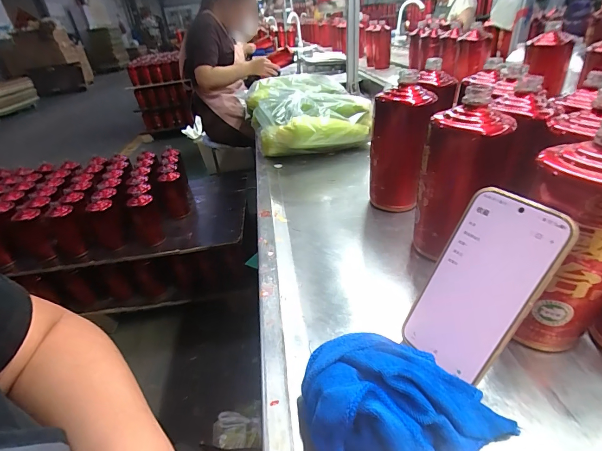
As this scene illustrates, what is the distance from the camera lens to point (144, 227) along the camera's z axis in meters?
1.142

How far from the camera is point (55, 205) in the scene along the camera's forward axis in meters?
1.030

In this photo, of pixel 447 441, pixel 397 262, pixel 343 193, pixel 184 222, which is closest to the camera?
pixel 447 441

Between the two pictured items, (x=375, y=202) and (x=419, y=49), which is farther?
(x=419, y=49)

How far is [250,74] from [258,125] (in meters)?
0.777

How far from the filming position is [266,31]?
2304 millimetres

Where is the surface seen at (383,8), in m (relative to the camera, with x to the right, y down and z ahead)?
(0.273, -0.723, 1.107)

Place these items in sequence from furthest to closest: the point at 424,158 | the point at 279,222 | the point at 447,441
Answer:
1. the point at 279,222
2. the point at 424,158
3. the point at 447,441

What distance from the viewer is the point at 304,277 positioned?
0.416 meters

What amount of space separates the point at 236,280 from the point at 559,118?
1028 mm

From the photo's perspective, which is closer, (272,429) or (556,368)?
(272,429)

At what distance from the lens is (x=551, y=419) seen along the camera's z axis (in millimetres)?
257

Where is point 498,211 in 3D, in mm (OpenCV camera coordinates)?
(154, -11, 260)

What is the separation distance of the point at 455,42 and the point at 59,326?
1.027 metres

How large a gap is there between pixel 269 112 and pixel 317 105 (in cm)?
9.9

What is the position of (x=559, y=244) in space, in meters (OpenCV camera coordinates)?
(0.177, 0.013, 0.228)

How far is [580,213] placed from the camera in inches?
8.86

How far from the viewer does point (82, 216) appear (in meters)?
1.073

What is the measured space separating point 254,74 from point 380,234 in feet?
3.706

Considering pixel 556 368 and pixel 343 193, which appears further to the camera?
pixel 343 193

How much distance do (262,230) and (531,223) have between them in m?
0.337

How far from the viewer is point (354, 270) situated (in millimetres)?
411

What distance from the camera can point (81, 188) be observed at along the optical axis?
3.744ft
